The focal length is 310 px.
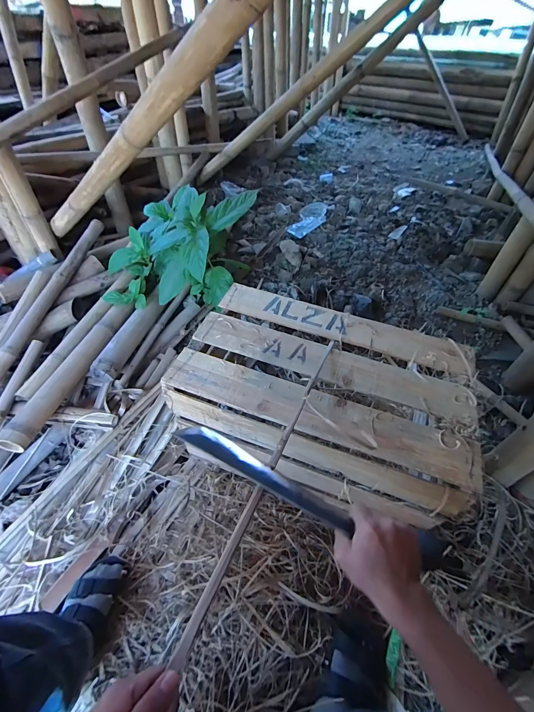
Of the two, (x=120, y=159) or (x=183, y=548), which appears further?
(x=120, y=159)

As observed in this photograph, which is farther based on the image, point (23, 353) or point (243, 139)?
point (243, 139)

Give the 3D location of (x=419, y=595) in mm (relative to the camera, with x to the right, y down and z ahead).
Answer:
(170, 266, 340)

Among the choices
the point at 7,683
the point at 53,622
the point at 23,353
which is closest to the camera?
the point at 7,683

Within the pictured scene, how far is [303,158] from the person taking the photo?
236.6 centimetres

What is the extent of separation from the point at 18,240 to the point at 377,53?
2.025m

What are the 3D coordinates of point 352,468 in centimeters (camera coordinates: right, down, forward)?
(15.3, 20.1, 54.9)

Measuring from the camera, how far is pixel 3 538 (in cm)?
71.0

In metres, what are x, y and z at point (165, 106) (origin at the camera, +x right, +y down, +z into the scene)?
(-0.215, -0.527, 0.649)

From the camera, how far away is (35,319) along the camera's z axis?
1.018m

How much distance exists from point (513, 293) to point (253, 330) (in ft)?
4.144

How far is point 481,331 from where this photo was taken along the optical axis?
121.3 cm

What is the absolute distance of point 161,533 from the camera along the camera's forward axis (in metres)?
0.742

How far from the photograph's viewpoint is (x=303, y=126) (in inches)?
84.01

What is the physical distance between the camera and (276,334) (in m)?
0.693

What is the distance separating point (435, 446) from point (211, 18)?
80.9 cm

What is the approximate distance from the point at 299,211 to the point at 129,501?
171.3 centimetres

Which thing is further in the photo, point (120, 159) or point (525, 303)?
point (525, 303)

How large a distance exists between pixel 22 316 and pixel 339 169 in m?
2.320

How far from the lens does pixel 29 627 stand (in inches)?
17.33

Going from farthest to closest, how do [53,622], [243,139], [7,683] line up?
[243,139], [53,622], [7,683]

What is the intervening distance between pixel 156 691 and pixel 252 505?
0.179 meters

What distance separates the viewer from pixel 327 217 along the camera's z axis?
1815 mm
